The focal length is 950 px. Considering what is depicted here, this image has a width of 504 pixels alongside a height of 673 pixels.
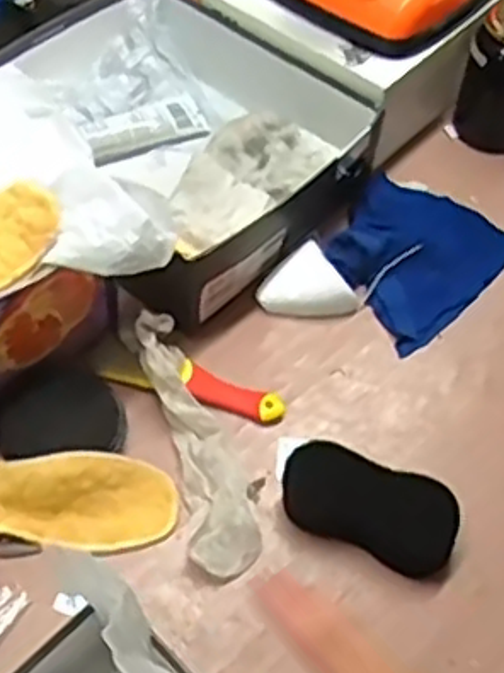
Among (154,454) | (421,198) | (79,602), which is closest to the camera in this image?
(79,602)

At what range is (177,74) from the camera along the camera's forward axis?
0.986 meters

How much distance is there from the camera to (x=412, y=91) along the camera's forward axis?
0.864 m

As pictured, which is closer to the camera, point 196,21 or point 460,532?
point 460,532

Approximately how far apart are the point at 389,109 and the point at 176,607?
46.4cm

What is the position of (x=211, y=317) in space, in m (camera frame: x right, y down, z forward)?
(-0.034, -0.016, 0.803)

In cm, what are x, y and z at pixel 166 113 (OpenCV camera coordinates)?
(-8.5, -22.0, 92.9)

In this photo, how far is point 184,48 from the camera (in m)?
0.972

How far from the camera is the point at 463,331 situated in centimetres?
82.2

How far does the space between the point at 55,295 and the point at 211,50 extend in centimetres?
38.1

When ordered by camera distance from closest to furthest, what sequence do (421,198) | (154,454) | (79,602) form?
(79,602) < (154,454) < (421,198)

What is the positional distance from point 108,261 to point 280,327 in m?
0.209

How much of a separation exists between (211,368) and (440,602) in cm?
25.6

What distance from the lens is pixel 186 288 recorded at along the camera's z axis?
0.759m

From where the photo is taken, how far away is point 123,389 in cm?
76.2

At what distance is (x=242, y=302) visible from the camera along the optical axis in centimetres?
82.3

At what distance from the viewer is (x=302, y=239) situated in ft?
2.806

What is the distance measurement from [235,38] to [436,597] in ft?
1.783

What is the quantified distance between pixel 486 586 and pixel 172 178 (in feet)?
1.540

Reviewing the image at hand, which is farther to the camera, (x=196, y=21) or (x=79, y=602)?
(x=196, y=21)

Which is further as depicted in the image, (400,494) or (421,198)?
(421,198)

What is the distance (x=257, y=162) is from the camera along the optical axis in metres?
0.877

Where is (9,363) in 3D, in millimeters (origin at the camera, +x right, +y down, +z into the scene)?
(-181, 20, 706)
